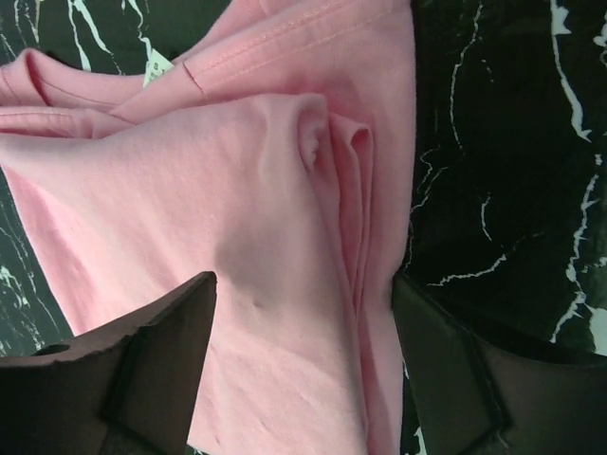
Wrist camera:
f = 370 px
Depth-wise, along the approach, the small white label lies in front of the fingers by 8 cm.
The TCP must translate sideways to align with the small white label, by 6 cm to the left.
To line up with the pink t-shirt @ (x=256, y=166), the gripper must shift left.
